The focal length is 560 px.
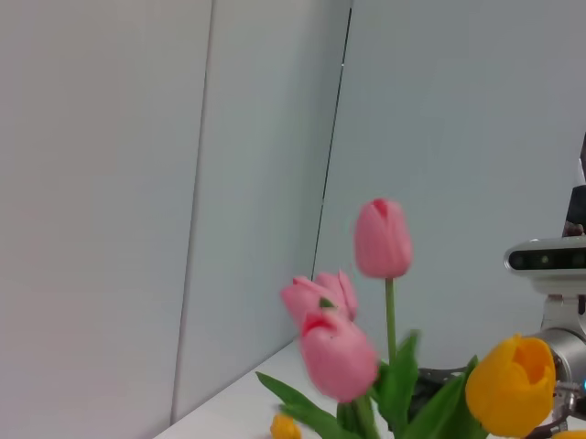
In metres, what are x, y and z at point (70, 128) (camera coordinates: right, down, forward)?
(-0.194, -0.086, 0.495)

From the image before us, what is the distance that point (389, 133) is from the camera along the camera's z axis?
1.07 meters

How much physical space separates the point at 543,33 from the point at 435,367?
61.9cm

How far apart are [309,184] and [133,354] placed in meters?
0.52

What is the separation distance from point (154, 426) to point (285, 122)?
494 mm

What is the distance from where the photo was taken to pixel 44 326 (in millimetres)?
504

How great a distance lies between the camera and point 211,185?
73.0 centimetres

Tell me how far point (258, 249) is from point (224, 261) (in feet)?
0.35

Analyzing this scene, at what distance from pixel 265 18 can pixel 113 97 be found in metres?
0.33

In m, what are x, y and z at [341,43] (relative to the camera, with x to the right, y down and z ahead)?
(0.096, -0.354, 1.088)

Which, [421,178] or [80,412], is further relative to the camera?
[421,178]

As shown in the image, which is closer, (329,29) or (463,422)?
(463,422)

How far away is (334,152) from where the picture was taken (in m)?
1.13

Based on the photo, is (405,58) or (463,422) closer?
(463,422)

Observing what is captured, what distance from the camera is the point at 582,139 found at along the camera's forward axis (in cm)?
92.3

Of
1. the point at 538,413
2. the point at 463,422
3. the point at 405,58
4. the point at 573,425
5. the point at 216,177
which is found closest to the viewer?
the point at 538,413

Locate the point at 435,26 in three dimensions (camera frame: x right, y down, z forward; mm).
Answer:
(258, -362, 1020)

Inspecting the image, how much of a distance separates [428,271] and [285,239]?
28.5 cm

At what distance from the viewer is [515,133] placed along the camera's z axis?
38.27 inches

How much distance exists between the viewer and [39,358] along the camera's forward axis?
506 mm

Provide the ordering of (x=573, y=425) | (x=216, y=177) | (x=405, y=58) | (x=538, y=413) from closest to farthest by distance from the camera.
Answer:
1. (x=538, y=413)
2. (x=216, y=177)
3. (x=573, y=425)
4. (x=405, y=58)

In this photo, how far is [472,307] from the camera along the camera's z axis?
102.6 centimetres

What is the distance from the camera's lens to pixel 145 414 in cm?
67.7
